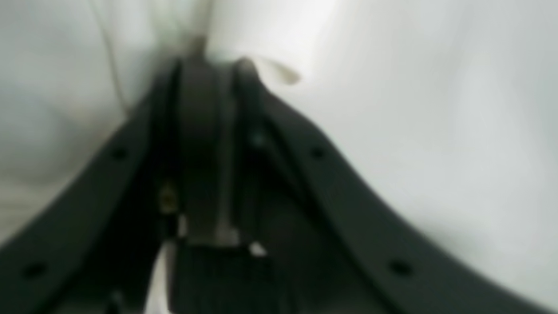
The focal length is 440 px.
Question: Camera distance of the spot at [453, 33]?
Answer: roughly 15.0 centimeters

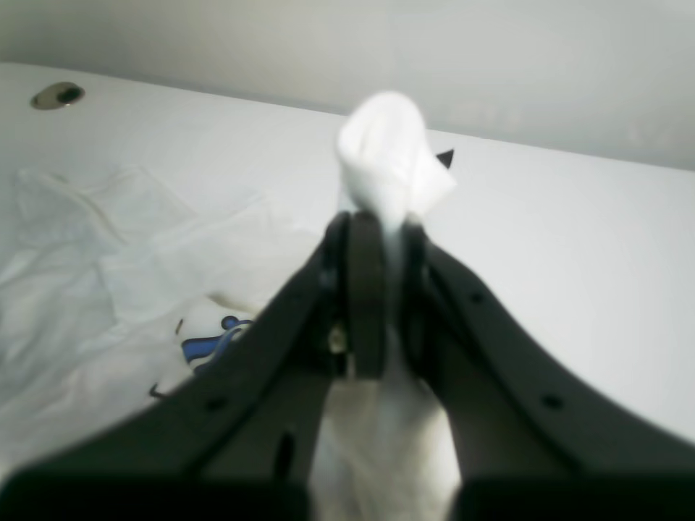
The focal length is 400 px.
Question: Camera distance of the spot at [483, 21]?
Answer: roughly 46.3 centimeters

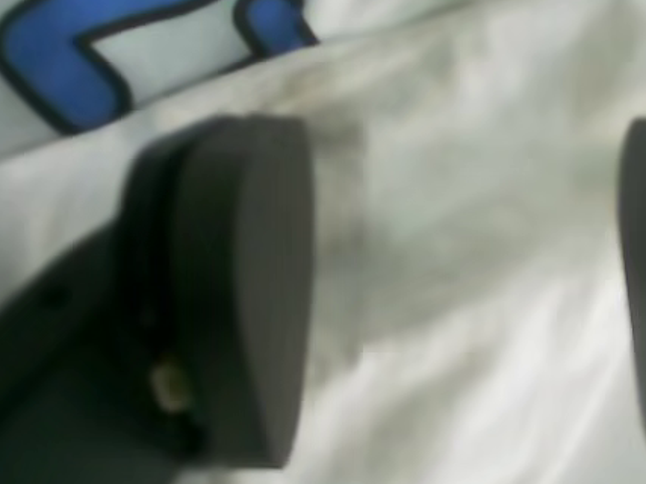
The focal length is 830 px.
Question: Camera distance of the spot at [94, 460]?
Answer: roughly 8.5 centimeters

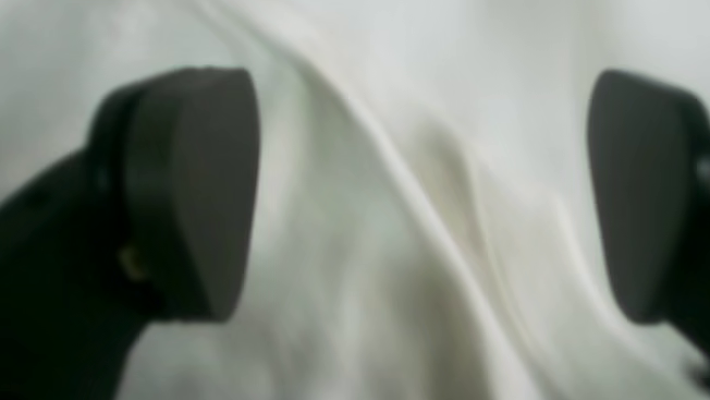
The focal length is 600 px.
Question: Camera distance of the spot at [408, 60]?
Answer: roughly 17.3 centimeters

